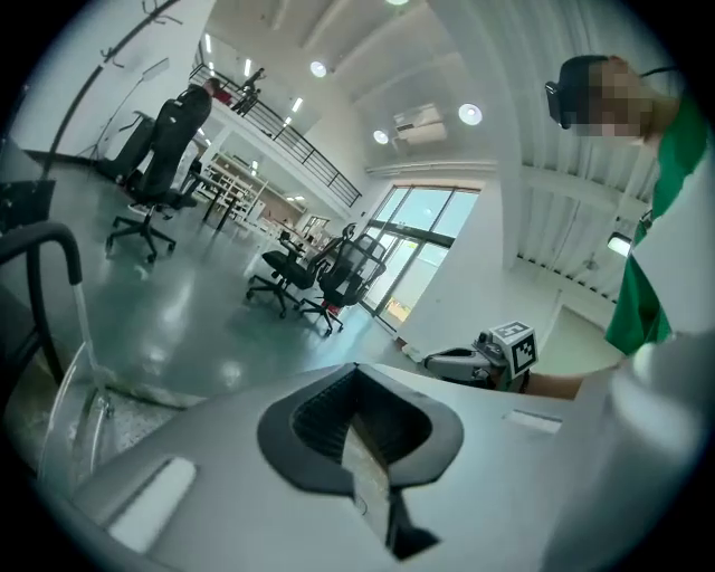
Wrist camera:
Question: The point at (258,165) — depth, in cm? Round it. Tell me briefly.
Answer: The camera sees the point at (258,165) at a depth of 501 cm.

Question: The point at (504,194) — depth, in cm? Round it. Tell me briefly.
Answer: The camera sees the point at (504,194) at a depth of 135 cm.

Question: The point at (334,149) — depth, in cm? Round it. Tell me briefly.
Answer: The camera sees the point at (334,149) at a depth of 547 cm.

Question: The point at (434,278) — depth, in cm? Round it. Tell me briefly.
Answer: The camera sees the point at (434,278) at a depth of 340 cm.

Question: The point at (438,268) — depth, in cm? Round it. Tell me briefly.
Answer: The camera sees the point at (438,268) at a depth of 341 cm.

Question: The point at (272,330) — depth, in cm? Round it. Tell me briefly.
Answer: The camera sees the point at (272,330) at a depth of 126 cm.

